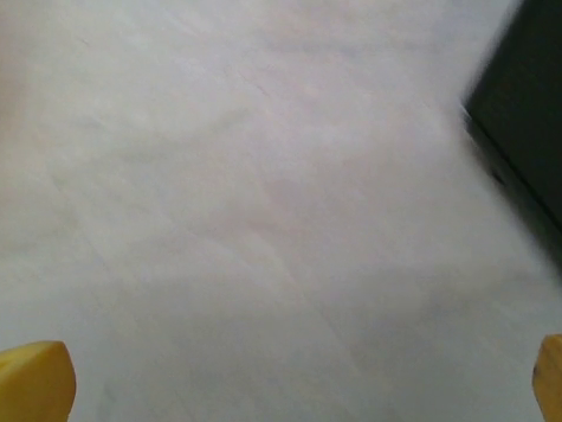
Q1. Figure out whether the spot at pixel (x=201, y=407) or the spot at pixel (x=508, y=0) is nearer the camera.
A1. The spot at pixel (x=201, y=407).

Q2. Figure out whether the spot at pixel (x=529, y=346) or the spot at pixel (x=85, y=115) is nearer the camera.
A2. The spot at pixel (x=529, y=346).

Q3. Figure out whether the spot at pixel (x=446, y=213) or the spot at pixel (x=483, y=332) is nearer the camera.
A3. The spot at pixel (x=483, y=332).

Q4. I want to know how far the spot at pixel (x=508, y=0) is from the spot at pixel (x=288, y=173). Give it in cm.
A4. 26.1 centimeters.

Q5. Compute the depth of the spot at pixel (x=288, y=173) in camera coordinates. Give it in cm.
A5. 21.2 centimeters.

